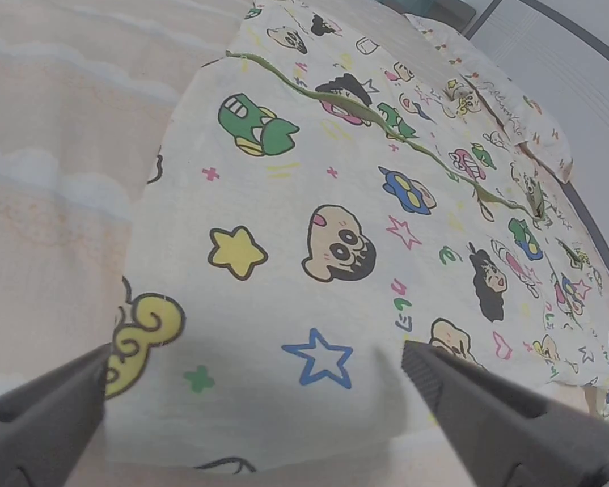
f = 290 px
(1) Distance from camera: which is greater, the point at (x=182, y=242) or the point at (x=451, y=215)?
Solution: The point at (x=451, y=215)
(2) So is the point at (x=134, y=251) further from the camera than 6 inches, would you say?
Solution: Nope
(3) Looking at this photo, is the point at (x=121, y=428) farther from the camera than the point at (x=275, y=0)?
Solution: Nope
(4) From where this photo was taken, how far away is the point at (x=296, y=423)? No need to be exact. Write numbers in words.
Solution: Four inches
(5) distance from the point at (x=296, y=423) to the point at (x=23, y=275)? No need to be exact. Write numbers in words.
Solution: Four inches
